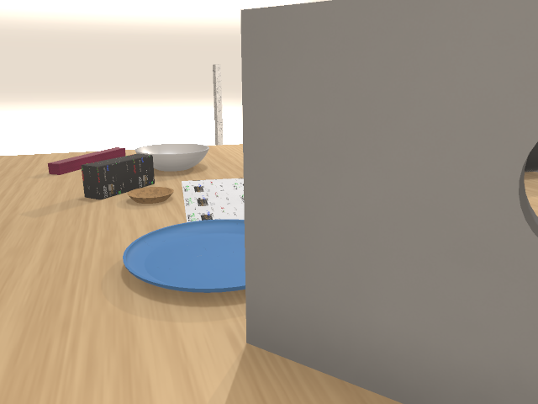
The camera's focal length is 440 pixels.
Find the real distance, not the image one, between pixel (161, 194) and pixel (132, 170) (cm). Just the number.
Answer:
5.5
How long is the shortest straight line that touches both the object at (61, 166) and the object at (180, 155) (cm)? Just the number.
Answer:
7.9
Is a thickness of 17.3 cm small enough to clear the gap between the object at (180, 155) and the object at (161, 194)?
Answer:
no
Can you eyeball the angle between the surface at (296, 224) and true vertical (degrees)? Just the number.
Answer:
0
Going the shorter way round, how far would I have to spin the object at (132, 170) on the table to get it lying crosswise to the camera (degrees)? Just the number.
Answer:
62
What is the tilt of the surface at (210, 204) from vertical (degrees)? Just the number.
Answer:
90
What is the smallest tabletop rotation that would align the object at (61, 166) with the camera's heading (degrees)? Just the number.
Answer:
17
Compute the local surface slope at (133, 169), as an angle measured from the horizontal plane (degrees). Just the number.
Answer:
90
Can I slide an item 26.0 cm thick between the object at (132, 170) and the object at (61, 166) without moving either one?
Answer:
no
